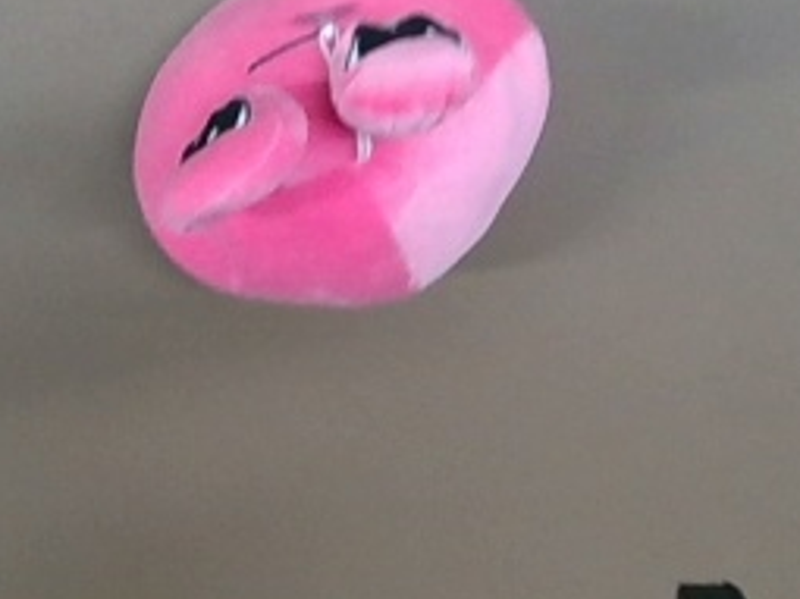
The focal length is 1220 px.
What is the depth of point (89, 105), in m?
0.612
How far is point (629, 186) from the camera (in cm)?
61.1
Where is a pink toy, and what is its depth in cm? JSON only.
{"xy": [340, 127], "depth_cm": 45.4}
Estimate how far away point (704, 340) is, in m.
0.626
